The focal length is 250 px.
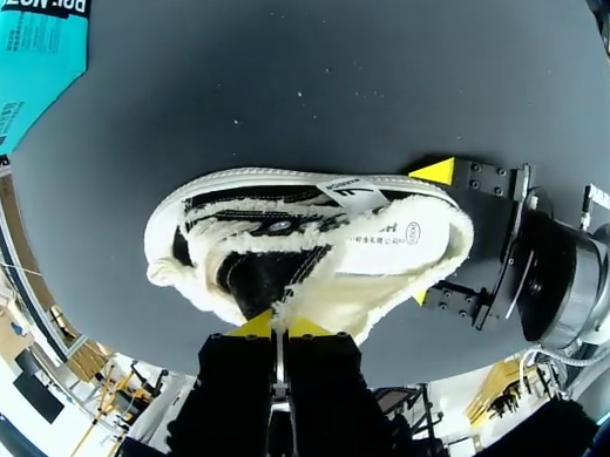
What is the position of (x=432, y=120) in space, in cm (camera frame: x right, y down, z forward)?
(10.3, -8.5, 16.6)

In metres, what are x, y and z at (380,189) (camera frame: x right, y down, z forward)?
(0.052, -0.027, 0.164)

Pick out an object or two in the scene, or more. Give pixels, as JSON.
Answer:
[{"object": "tongue", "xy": [269, 281]}]

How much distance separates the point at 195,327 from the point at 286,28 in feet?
1.105

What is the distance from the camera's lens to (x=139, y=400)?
1.401m

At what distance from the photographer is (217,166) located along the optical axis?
19.6cm

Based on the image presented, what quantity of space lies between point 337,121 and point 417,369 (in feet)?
1.039

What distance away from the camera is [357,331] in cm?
14.7

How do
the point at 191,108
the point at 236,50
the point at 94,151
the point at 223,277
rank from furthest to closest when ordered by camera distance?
the point at 94,151, the point at 191,108, the point at 236,50, the point at 223,277

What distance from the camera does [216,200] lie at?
0.525 feet

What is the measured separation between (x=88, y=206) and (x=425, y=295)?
0.387 metres

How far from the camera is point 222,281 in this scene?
13.7 centimetres

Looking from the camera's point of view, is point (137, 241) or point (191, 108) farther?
point (137, 241)

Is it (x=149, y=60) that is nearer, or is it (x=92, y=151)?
(x=149, y=60)

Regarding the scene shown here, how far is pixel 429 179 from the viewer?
0.168m

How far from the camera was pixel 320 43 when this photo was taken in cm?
15.1

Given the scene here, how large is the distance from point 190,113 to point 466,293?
27.7cm

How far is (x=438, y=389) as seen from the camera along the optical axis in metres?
1.446
